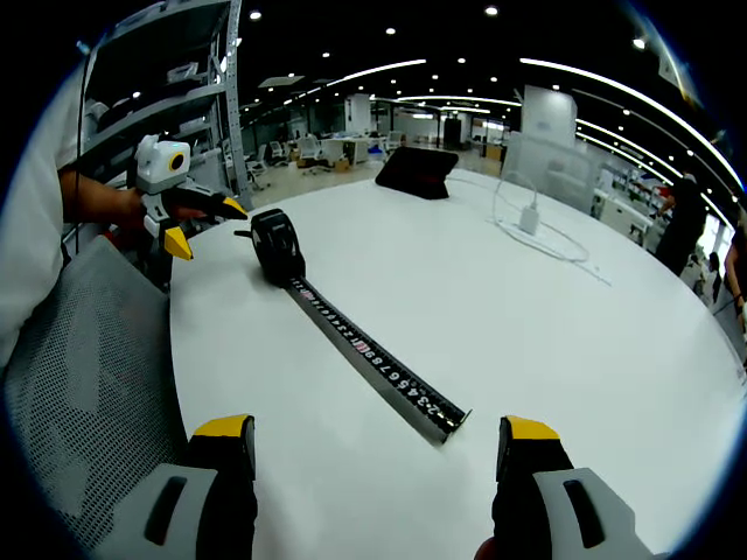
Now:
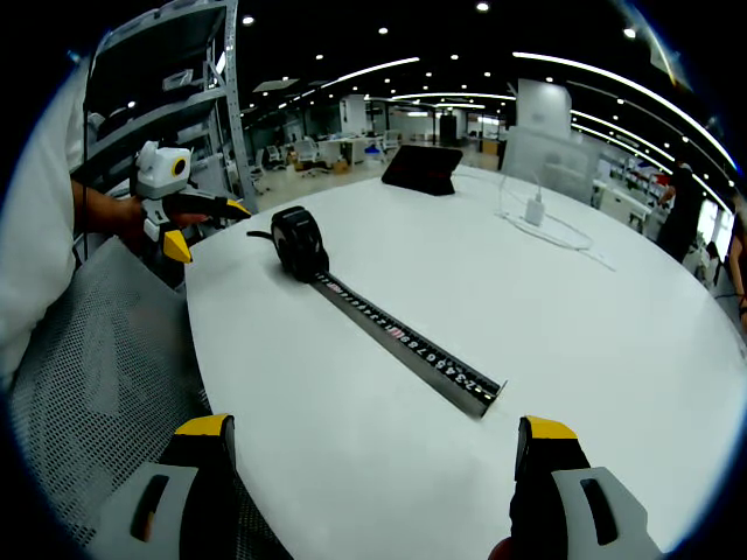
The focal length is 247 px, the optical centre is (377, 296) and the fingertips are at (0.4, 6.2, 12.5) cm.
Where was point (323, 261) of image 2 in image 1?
[299, 266]
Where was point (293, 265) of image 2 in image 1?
[268, 269]
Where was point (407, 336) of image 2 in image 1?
[373, 351]
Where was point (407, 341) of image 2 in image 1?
[372, 356]
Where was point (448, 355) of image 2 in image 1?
[413, 374]
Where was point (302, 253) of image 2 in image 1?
[277, 258]
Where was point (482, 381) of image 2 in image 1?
[446, 406]
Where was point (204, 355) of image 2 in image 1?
[181, 356]
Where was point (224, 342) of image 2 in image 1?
[198, 345]
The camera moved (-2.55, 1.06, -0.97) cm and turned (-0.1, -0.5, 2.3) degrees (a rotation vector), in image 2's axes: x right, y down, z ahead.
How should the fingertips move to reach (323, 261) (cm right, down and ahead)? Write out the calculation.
In image 1: (299, 266)
Lens distortion: too large to triangulate
Estimated depth: about 29.6 cm
Right of the camera = (x - centre x) * depth / focal length = (323 - 377) * 29.6 / 247 = -6.5 cm
Down from the camera = (y - centre y) * depth / focal length = (261 - 296) * 29.6 / 247 = -4.2 cm
From the fingertips = (right, down, depth) - fingertips = (-6.5, -4.2, 29.6) - (0.4, 6.2, 12.5) = (-6.9, -10.4, 17.1) cm
Between the fingers? no
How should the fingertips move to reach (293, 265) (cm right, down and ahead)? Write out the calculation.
In image 1: (268, 269)
Lens distortion: too large to triangulate
Estimated depth: about 29.0 cm
Right of the camera: about -10.3 cm
Down from the camera: about -3.9 cm
From the fingertips = (right, down, depth) - fingertips = (-10.3, -3.9, 29.0) - (0.4, 6.2, 12.5) = (-10.7, -10.1, 16.5) cm
Between the fingers? no
